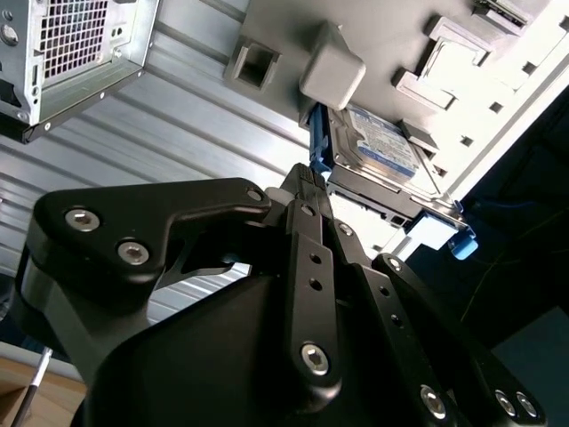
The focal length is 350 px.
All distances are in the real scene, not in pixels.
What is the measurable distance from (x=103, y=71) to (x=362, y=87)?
221 millimetres

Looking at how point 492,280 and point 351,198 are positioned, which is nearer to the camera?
point 351,198

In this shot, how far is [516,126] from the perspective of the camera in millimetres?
343

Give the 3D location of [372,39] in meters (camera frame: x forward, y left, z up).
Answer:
(0.303, -0.077, 0.149)

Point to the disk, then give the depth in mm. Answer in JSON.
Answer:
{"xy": [381, 141], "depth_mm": 275}

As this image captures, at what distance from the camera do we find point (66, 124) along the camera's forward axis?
1.215 ft

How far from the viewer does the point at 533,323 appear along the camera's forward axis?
5.147 feet

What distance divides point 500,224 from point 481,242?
101mm

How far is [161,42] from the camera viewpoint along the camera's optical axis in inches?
12.59

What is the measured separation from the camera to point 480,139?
353 mm

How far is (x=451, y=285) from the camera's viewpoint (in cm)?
153.3

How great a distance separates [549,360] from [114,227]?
6.249ft

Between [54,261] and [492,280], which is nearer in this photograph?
[54,261]

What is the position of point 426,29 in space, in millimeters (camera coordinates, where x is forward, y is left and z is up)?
(295, -121, 154)

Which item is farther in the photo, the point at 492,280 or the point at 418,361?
the point at 492,280

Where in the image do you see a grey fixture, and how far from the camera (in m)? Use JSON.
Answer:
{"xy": [333, 69], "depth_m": 0.188}

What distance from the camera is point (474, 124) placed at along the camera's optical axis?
1.133 feet

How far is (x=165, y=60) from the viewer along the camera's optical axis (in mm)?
329

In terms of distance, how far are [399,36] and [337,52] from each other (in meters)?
0.15
